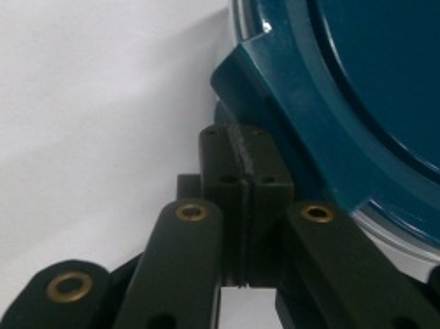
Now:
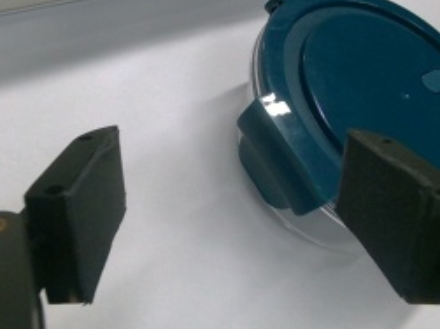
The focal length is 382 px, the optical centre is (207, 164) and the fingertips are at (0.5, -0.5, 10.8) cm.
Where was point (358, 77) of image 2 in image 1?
[394, 2]
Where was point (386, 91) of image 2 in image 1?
[432, 23]
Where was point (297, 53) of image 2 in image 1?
out of view
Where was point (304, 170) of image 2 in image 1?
[315, 162]
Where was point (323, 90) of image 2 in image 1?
[341, 21]
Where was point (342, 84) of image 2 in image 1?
[371, 14]
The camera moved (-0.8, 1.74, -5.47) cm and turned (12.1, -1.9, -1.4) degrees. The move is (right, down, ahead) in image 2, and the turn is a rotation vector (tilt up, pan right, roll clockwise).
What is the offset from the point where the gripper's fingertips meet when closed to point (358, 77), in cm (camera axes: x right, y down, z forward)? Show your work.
In image 1: (394, 2)
Lens distortion: small
With the camera's turn undone = (394, 2) rotated by (-12.1, 1.9, 1.4) degrees = (401, 93)
Disparity in x = 401 − 358 = 43 px
Pixels from centre = 401 − 207 = 194 px
Depth = (focal length × move right − pixels from centre × move ahead) / disparity = (382 × (-0.8) − 194 × (-5.47)) / 43 = (-305.6 − (-1061.18)) / 43 = 755.58 / 43 = 17.6 cm
Right of the camera = (x − centre x) × depth / focal length = (358 − 207) × 17.6 / 382 = 7.0 cm
Down from the camera = (y − centre y) × depth / focal length = (77 − 164) × 17.6 / 382 = -4.0 cm
Offset = (right, down, depth) − fingertips = (7.0, -4.0, 17.6) − (0.5, -0.5, 10.8) = (6.5, -3.5, 6.8) cm
Between the fingers? no
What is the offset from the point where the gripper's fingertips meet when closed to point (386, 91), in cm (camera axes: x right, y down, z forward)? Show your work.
In image 1: (432, 23)
Lens distortion: small
With the camera's turn undone = (432, 23) rotated by (-12.1, 1.9, 1.4) degrees = (440, 113)
Disparity in x = 440 − 386 = 54 px
Pixels from centre = 440 − 207 = 233 px
Depth = (focal length × move right − pixels from centre × move ahead) / disparity = (382 × (-0.8) − 233 × (-5.47)) / 54 = (-305.6 − (-1274.51)) / 54 = 968.91 / 54 = 17.9 cm
Right of the camera = (x − centre x) × depth / focal length = (386 − 207) × 17.9 / 382 = 8.4 cm
Down from the camera = (y − centre y) × depth / focal length = (91 − 164) × 17.9 / 382 = -3.4 cm
Offset = (right, down, depth) − fingertips = (8.4, -3.4, 17.9) − (0.5, -0.5, 10.8) = (7.9, -2.9, 7.1) cm
Between the fingers? no
